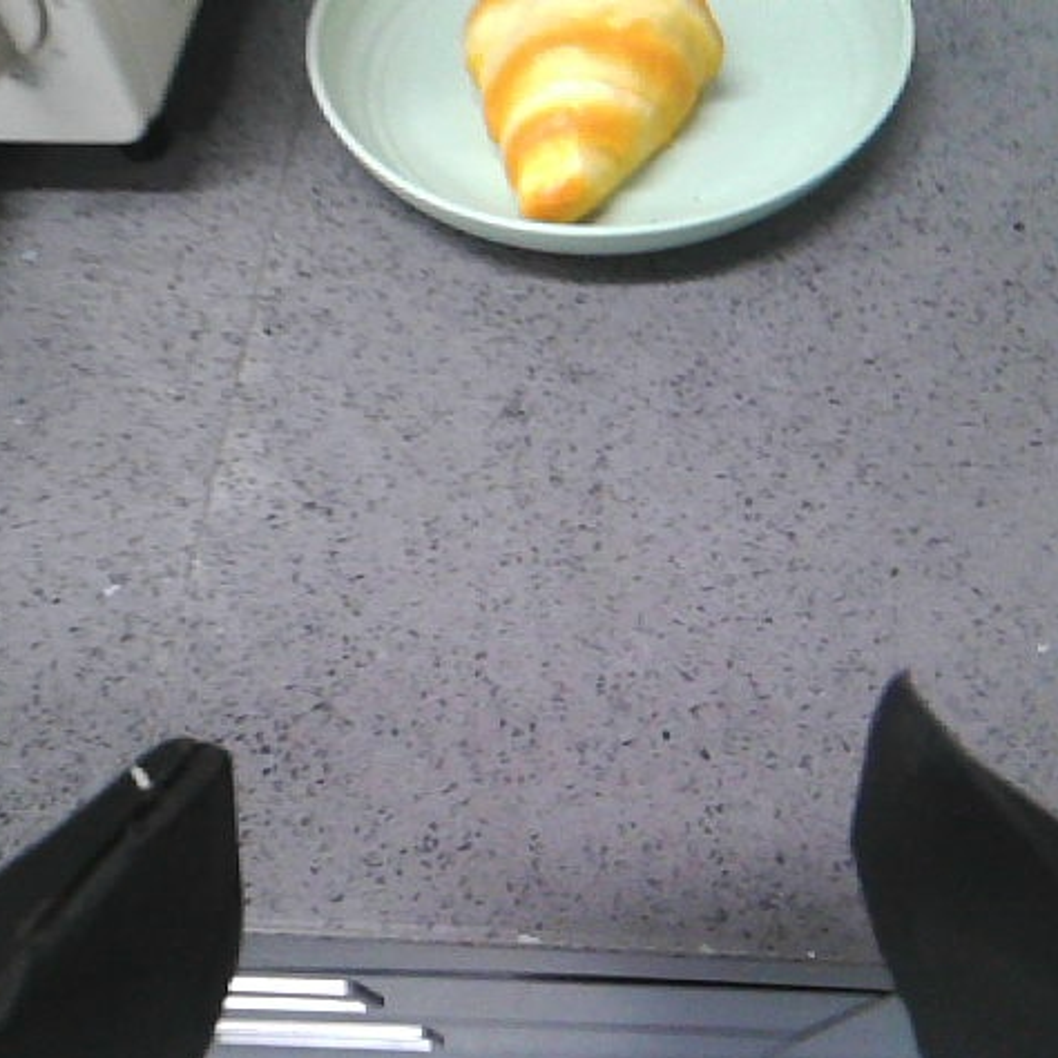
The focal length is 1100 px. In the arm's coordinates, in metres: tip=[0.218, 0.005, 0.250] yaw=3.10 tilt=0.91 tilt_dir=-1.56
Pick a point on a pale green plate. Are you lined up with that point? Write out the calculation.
Pale green plate: at (815, 68)
Spot straight below the gripper: (593, 1004)
Offset right in the picture: about 0.088 m
Offset up in the picture: about 0.288 m
Picture right, in the arm's axes = (cos(yaw), sin(yaw)) = (cos(3.10), sin(3.10)) = (-0.999, 0.042)
Picture up, in the arm's axes = (-sin(yaw), cos(yaw)) = (-0.042, -0.999)
Move = offset right * picture right + offset up * picture up = 0.088 * (-0.999, 0.042) + 0.288 * (-0.042, -0.999) = (-0.100, -0.284) m
Goal = tip + move = (0.218, 0.005) + (-0.100, -0.284) = (0.118, -0.279) m
Length of the move = sqrt((-0.100)^2 + (-0.284)^2) = 0.301 m
Lined up (within 0.02 m)? 0.301 >= 0.02, so no
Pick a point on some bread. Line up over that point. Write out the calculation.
Bread: at (592, 83)
Spot straight below the gripper: (593, 1004)
Offset right in the picture: about 0.013 m
Offset up in the picture: about 0.248 m
Picture right, in the arm's axes = (cos(yaw), sin(yaw)) = (cos(3.10), sin(3.10)) = (-0.999, 0.042)
Picture up, in the arm's axes = (-sin(yaw), cos(yaw)) = (-0.042, -0.999)
Move = offset right * picture right + offset up * picture up = 0.013 * (-0.999, 0.042) + 0.248 * (-0.042, -0.999) = (-0.023, -0.247) m
Goal = tip + move = (0.218, 0.005) + (-0.023, -0.247) = (0.195, -0.242) m
Length of the move = sqrt((-0.023)^2 + (-0.247)^2) = 0.248 m
Lined up before moving (within 0.02 m)? 0.248 >= 0.02, so no
